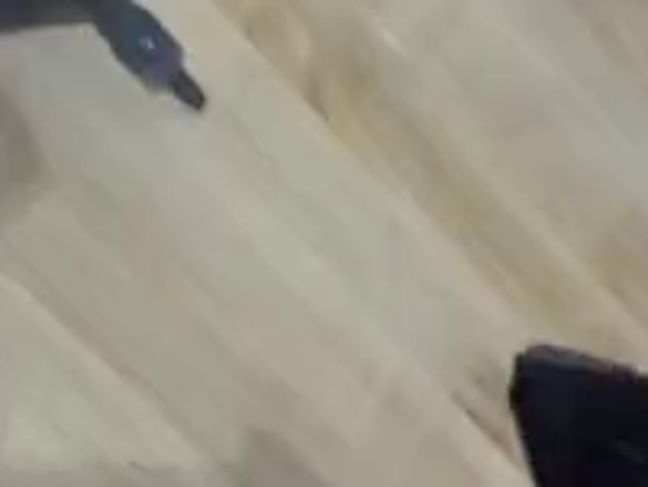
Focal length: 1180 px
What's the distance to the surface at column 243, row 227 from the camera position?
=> 0.477 meters
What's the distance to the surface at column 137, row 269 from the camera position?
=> 0.457 meters
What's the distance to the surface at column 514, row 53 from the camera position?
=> 0.539 meters
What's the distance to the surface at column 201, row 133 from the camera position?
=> 0.474 meters
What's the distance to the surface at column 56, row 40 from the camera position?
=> 0.453 meters
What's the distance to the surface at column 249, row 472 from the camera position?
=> 0.468 meters
